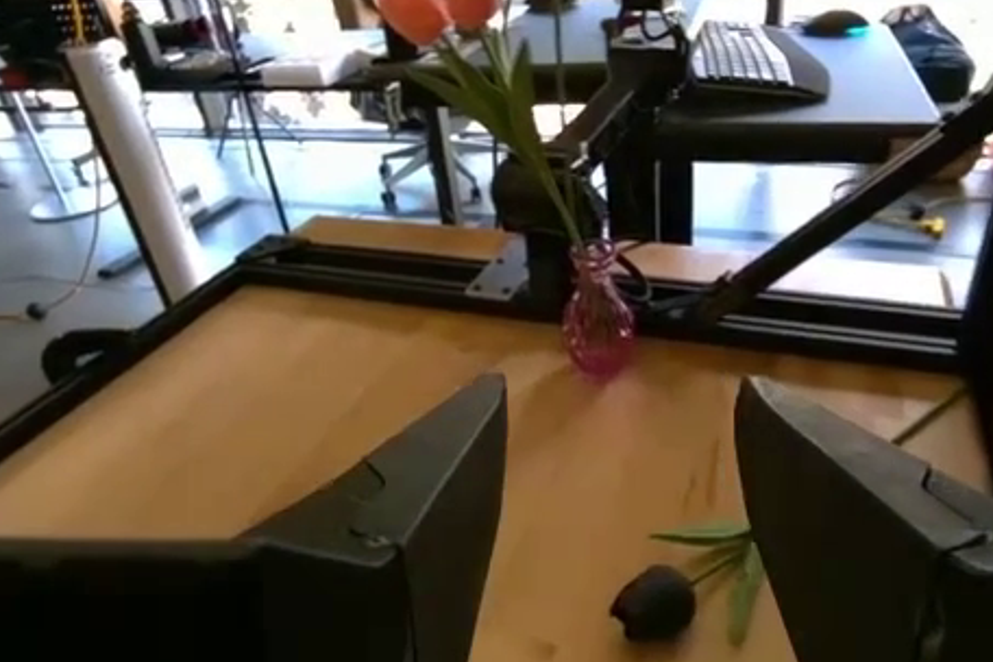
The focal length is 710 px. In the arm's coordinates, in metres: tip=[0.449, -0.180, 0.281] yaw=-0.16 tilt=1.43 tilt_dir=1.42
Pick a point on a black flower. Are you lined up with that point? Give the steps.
Black flower: pixel (656, 602)
Where the gripper would land if lowered vertically: below the picture
Gap right in the picture ≈ 0.036 m
Gap up in the picture ≈ 0.167 m
Picture right, in the arm's axes = (cos(yaw), sin(yaw)) = (cos(-0.16), sin(-0.16)) = (0.987, -0.159)
Picture up, in the arm's axes = (-sin(yaw), cos(yaw)) = (0.159, 0.987)
Move = gap right × picture right + gap up × picture up = 0.036 × (0.987, -0.159) + 0.167 × (0.159, 0.987) = (0.062, 0.159) m
Goal = tip + move = (0.449, -0.180) + (0.062, 0.159) = (0.511, -0.021) m
Distance to move = √(0.062² + 0.159²) = 0.171 m
Lined up (within 0.02 m)? 0.171 ≥ 0.02, so no
